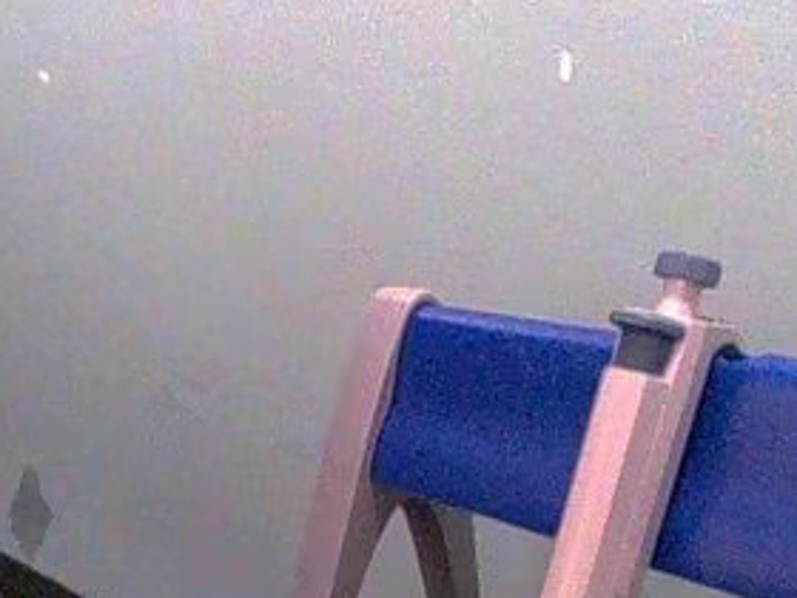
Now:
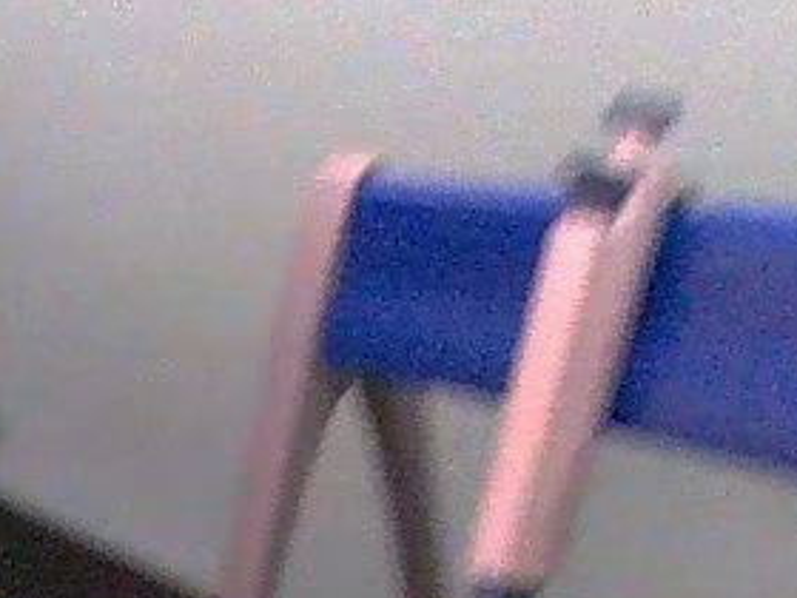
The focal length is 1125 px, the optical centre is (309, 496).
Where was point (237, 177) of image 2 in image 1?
[289, 292]
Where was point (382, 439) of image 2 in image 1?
[431, 557]
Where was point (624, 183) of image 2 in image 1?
[672, 335]
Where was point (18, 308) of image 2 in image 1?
[72, 407]
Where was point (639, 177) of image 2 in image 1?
[685, 330]
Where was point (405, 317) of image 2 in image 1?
[457, 449]
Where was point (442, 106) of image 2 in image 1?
[488, 234]
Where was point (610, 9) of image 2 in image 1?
[650, 151]
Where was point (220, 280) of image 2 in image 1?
[270, 388]
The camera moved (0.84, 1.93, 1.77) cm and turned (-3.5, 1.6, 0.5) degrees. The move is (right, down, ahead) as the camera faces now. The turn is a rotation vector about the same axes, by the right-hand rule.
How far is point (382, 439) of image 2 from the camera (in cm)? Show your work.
Match in image 1: (431, 557)
Lens distortion: small
Without the rotation = (431, 557) rotated by (3.5, -1.6, -0.5) degrees = (399, 487)
Parallax in y = 487 - 439 = 48 px
Pixels from centre = 487 - 496 = -9 px
Depth = (focal length * move down - pixels from centre * move ahead) / parallax = (1125 * 1.93 - (-9) * 1.77) / 48 = (2171.25 - (-15.93)) / 48 = 2187.18 / 48 = 45.6 cm
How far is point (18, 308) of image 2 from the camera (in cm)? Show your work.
Match in image 1: (72, 407)
Lens distortion: small
Without the rotation = (72, 407) rotated by (3.5, -1.6, -0.5) degrees = (36, 339)
Parallax in y = 339 - 308 = 31 px
Pixels from centre = 339 - 496 = -157 px
Depth = (focal length * move down - pixels from centre * move ahead) / parallax = (1125 * 1.93 - (-157) * 1.77) / 31 = (2171.25 - (-277.89)) / 31 = 2449.14 / 31 = 79.0 cm
